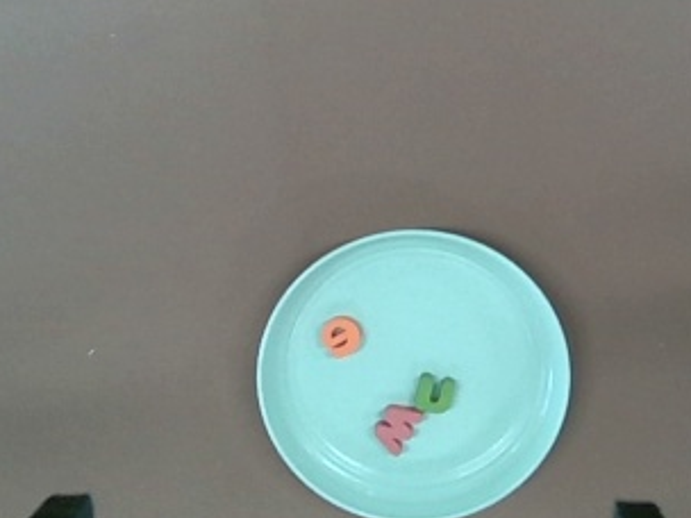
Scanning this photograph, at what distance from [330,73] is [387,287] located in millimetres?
140

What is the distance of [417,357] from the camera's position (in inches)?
22.76

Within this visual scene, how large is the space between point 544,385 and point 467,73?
0.204 meters

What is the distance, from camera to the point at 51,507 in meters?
0.151

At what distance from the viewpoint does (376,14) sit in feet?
1.744

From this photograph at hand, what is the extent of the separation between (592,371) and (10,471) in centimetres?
40.1

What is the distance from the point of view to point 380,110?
546 mm

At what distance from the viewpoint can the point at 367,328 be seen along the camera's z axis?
0.576 m

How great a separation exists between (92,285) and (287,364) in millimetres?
138

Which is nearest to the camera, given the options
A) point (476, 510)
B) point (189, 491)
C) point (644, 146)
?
point (644, 146)

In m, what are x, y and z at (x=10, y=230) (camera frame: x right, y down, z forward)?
(-0.216, -0.019, 0.588)

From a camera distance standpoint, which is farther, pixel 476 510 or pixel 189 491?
pixel 189 491

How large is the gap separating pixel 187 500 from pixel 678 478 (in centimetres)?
33.5

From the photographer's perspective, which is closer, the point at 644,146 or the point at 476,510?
the point at 644,146

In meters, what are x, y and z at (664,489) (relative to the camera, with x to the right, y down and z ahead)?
(0.217, 0.157, 0.590)

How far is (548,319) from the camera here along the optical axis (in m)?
0.543

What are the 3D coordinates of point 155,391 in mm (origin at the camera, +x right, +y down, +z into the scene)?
(-125, 88, 606)

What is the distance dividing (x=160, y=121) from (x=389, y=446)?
0.846 feet

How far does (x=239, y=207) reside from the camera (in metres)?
0.570

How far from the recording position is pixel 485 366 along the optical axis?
57.4cm

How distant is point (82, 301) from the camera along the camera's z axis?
0.595 m

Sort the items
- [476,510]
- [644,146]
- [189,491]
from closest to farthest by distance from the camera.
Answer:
1. [644,146]
2. [476,510]
3. [189,491]

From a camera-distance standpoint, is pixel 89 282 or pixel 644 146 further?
pixel 89 282
